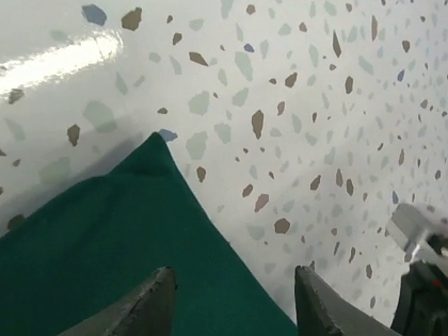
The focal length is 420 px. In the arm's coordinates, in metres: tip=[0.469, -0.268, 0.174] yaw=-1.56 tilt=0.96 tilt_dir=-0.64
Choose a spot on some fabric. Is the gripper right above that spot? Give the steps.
Fabric: at (131, 221)
Where the gripper would land: (104, 224)
Gap right in the image ≈ 0.016 m
Gap up in the image ≈ 0.000 m
Image right, in the arm's axes = (cos(yaw), sin(yaw)) = (cos(-1.56), sin(-1.56)) = (0.011, -1.000)
Image up, in the arm's axes = (-sin(yaw), cos(yaw)) = (1.000, 0.011)
Move = gap right · image right + gap up · image up = 0.016 · (0.011, -1.000) + 0.000 · (1.000, 0.011) = (0.000, -0.016) m
Target = tip + move = (0.469, -0.268) + (0.000, -0.016) = (0.469, -0.284) m
Length of the move = √(0.000² + (-0.016)²) = 0.016 m
Lined up (within 0.02 m)? 0.016 < 0.02, so yes
